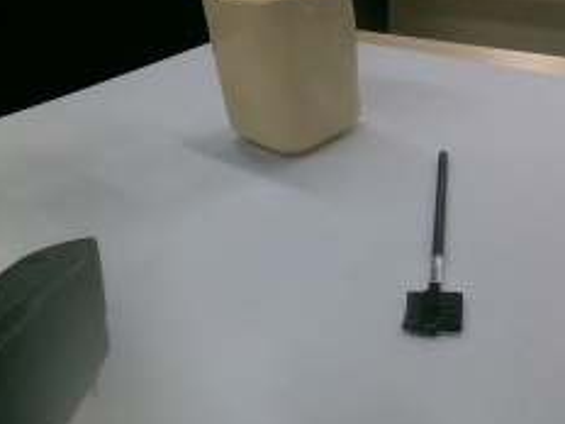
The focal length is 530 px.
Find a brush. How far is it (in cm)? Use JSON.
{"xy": [432, 305], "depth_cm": 23.5}
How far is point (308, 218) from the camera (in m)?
0.314
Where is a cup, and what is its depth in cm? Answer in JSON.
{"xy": [278, 13], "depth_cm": 32.0}
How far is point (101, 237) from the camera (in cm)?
32.7
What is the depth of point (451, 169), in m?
0.337
